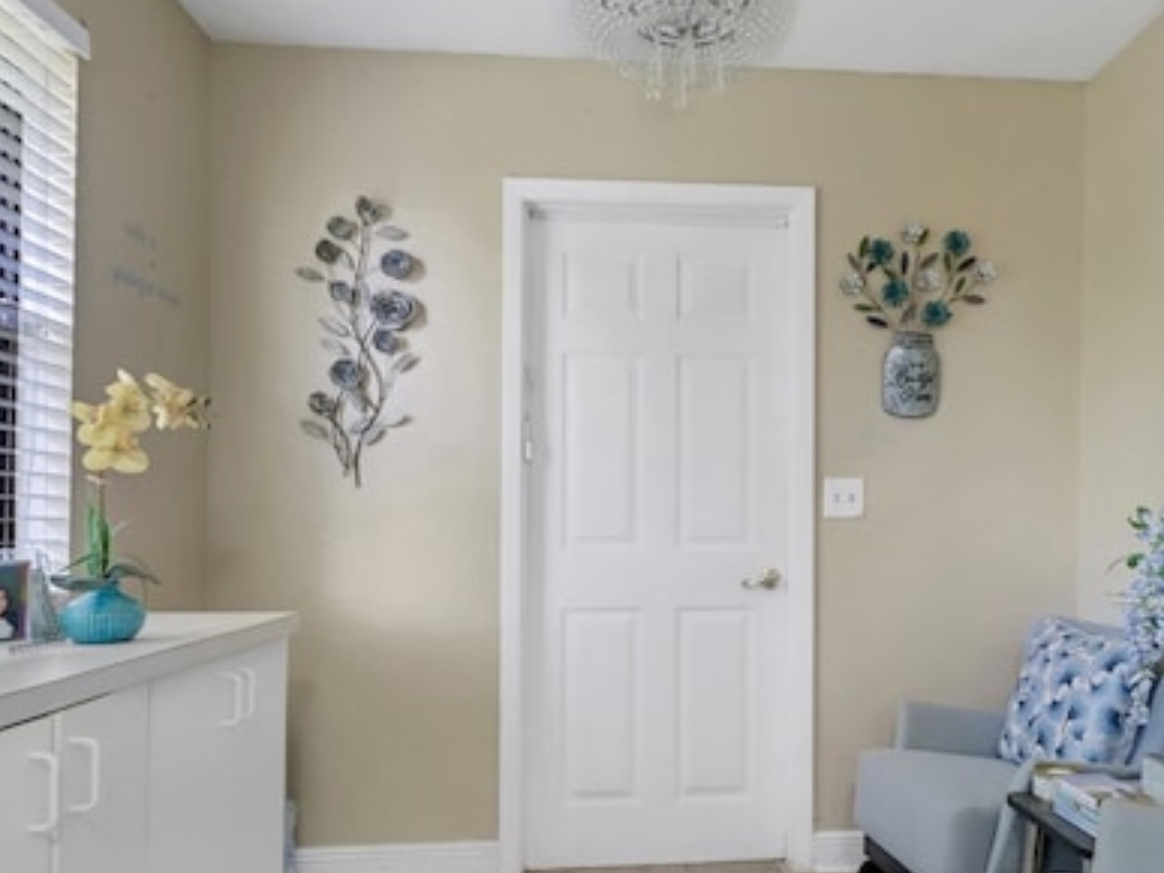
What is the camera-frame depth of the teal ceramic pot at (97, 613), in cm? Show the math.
Opposite edges: (58, 616), (146, 616)
Real size across the line of sight ≈ 15.6 cm
Size in the image = 146 - 58 = 88 px
Focal length ≈ 910 px
Depth = focal length × real size / size in the image = 910 × 15.6 / 88 = 161.3 cm
